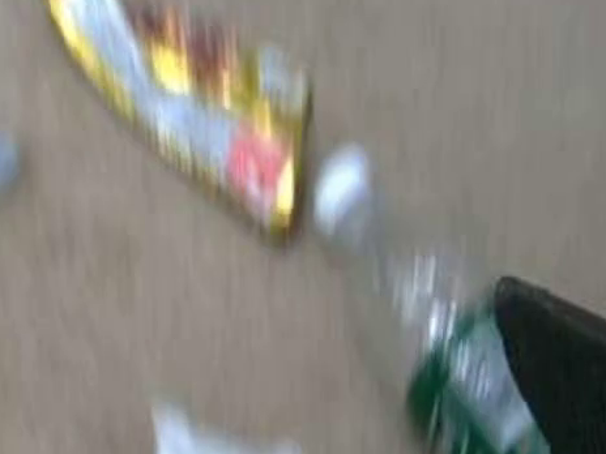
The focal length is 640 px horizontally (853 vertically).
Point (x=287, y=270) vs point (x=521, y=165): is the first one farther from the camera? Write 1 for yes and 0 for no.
0

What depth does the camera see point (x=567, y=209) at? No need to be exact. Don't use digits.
forty-one centimetres

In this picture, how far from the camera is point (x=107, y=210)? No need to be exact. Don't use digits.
thirty-three centimetres

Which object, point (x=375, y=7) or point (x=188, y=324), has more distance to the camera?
point (x=375, y=7)

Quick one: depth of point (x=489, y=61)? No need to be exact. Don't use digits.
forty-six centimetres

